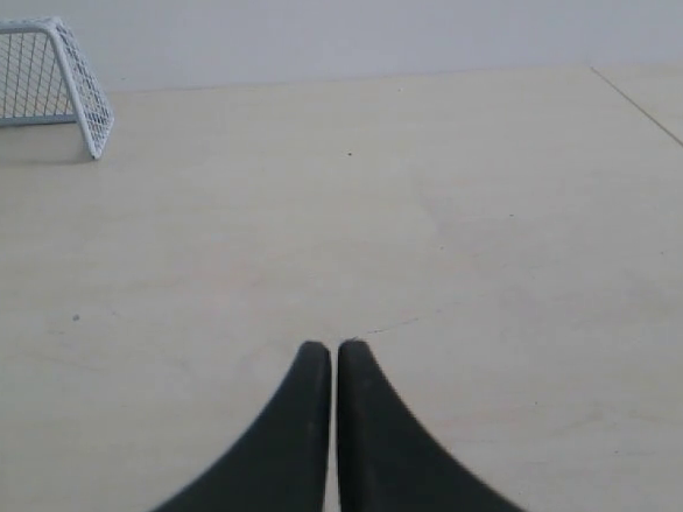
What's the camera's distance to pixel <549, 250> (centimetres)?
41.5 centimetres.
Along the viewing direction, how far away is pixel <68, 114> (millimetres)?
597 millimetres.
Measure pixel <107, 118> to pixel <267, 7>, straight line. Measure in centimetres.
20.1 centimetres.
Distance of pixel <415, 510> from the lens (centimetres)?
6.4 centimetres.
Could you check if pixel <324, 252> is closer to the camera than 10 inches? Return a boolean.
False
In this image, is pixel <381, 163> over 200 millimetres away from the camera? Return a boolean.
True
